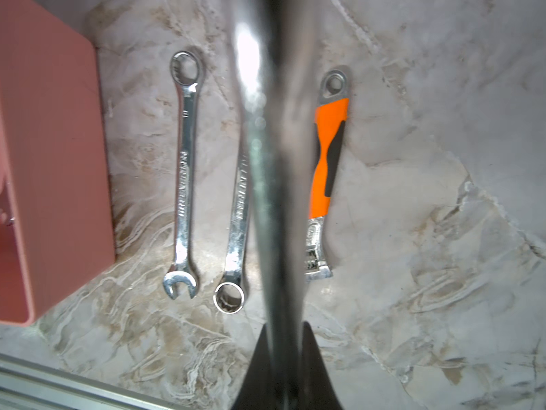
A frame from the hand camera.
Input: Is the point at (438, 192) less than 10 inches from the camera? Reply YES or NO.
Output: YES
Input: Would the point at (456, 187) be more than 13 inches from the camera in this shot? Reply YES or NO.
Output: NO
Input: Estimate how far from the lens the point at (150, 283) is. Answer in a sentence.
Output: It's 10 inches away.
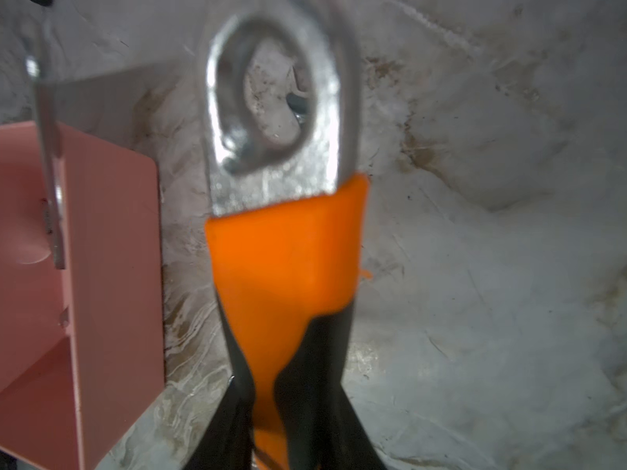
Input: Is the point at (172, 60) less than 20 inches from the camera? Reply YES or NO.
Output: YES
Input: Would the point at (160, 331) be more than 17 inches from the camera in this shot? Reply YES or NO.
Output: NO
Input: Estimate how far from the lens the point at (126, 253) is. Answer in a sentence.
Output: It's 8 inches away.
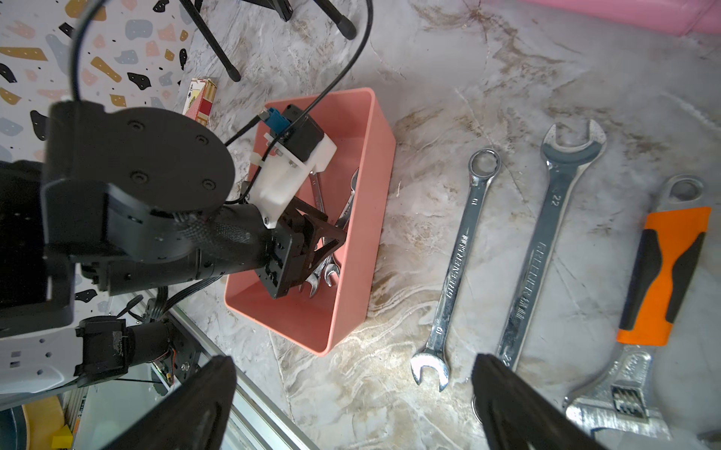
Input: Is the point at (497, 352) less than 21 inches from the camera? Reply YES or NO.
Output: YES
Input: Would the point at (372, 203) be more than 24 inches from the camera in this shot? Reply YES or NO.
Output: NO
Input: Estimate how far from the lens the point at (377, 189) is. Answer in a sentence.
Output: It's 10 inches away.
